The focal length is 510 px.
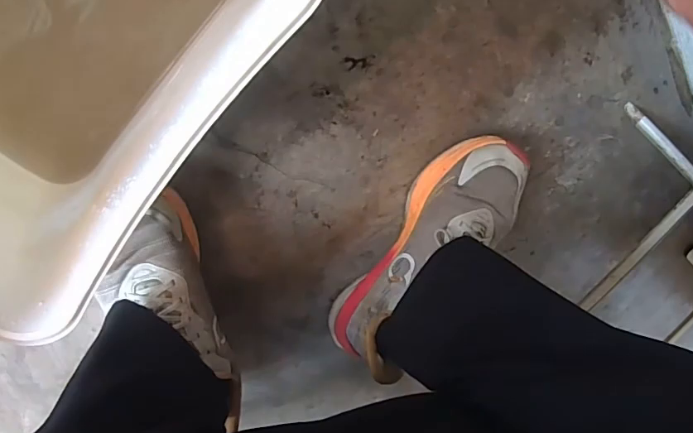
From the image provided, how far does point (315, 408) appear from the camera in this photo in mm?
664

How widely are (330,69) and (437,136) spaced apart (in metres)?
0.131

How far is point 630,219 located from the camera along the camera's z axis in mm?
650

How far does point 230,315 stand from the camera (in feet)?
1.758

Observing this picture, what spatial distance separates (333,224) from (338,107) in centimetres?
12.4

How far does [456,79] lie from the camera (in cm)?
46.5

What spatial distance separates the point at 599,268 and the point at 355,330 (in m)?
0.407

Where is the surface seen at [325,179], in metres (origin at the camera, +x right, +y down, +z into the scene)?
(-0.020, -0.035, 0.488)

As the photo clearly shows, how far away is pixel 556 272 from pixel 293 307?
36.9 centimetres

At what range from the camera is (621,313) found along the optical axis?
0.786 m

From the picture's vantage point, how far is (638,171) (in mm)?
604

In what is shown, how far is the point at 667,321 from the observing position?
88.3cm

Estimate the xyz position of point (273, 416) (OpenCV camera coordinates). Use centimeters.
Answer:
(-10.5, 26.2, 64.6)

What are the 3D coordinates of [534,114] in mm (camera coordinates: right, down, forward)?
(197, -110, 512)

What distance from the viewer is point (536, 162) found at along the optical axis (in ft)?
1.801

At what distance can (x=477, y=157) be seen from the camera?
45.6 cm
